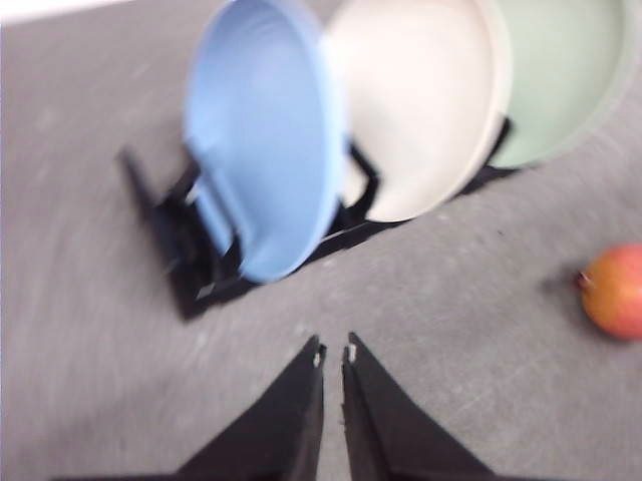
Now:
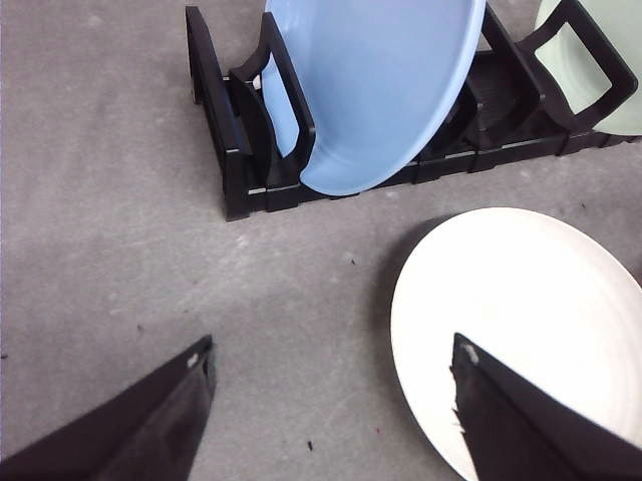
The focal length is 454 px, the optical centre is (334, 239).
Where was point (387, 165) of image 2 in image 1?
[300, 250]
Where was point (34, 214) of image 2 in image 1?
[13, 361]
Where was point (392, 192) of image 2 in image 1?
[328, 261]
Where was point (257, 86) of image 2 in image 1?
[189, 202]
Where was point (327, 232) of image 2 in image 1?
[277, 312]
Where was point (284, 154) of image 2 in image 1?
[222, 255]
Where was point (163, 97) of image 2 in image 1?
[112, 228]
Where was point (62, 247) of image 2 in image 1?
[42, 385]
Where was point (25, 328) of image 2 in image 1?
[21, 466]
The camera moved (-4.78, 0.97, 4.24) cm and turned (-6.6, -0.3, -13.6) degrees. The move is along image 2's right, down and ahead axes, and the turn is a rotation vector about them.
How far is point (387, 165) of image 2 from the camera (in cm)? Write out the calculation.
Same point in image 1: (300, 250)
Lens distortion: small
Corrected for the turn = (300, 250) rotated by (6.6, 0.3, 13.6) degrees = (307, 190)
Shift in x = 307 - 387 = -80 px
Pixels from centre = 307 - 334 = -27 px
Depth = (focal length · move right - pixels from centre · move ahead) / shift = (454 · (-4.78) - (-27) · 4.24) / (-80) = (-2170.12 - (-114.48)) / (-80) = -2055.64 / (-80) = 25.7 cm
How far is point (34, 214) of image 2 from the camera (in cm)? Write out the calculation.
Same point in image 1: (13, 361)
Lens distortion: small
Corrected for the turn = (13, 361) rotated by (6.6, 0.3, 13.6) degrees = (8, 230)
Shift in x = 8 - 34 = -26 px
Pixels from centre = 8 - 334 = -326 px
Depth = (focal length · move right - pixels from centre · move ahead) / shift = (454 · (-4.78) - (-326) · 4.24) / (-26) = (-2170.12 - (-1382.24)) / (-26) = -787.88 / (-26) = 30.3 cm
